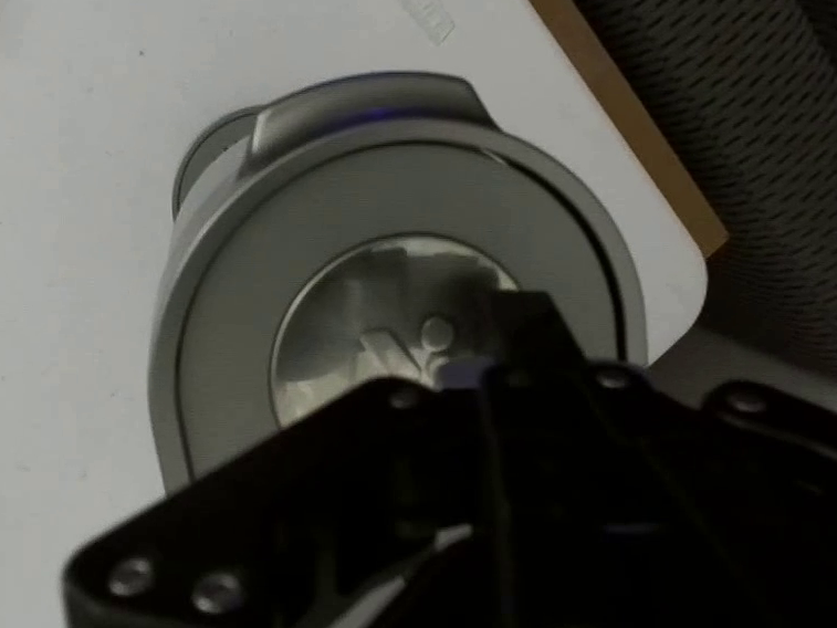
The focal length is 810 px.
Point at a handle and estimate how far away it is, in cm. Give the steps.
Location: (384, 94)
Opposite edges: (253, 132), (474, 91)
Size in pixels = √((474 - 253)² + (132 - 91)²) = 225 px
Actual size ≈ 5.0 cm
Distance = focal length × actual size / size in pixels = 810 × 5.0 / 225 = 18.0 cm
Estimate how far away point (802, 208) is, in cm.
62.7
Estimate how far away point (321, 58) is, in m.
0.47
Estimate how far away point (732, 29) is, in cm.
58.5
